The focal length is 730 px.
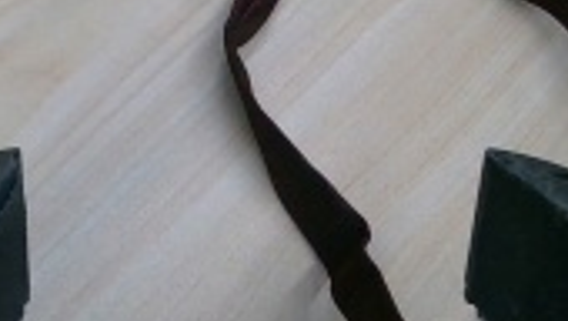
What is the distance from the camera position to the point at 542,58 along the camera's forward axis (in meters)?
0.212

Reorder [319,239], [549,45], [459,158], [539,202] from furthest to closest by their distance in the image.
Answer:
[549,45]
[459,158]
[319,239]
[539,202]

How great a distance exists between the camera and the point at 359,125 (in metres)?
0.189

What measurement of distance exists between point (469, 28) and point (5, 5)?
0.130 meters

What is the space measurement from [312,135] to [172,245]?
47mm

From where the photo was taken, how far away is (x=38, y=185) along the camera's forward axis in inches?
6.48

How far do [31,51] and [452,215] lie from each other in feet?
0.374

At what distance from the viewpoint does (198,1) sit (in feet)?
0.661

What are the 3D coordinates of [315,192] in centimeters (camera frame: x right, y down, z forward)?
(0.7, 0.7, 16.9)

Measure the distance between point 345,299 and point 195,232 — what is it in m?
0.036

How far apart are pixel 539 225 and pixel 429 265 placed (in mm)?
83

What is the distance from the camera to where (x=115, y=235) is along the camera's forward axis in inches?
6.36

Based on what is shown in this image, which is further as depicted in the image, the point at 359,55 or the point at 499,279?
the point at 359,55

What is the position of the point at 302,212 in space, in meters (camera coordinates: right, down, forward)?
(0.004, 0.012, 0.170)

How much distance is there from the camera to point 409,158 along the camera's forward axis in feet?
0.612

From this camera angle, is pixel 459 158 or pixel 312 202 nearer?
pixel 312 202

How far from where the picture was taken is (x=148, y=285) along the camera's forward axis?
157 millimetres

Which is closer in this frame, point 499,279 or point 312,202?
point 499,279

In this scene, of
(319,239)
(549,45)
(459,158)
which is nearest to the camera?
(319,239)

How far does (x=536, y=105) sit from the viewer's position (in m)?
0.202

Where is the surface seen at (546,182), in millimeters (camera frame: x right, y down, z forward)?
(31, 3, 93)

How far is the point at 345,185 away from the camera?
17.9 cm

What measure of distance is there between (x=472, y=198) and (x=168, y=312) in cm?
7.9
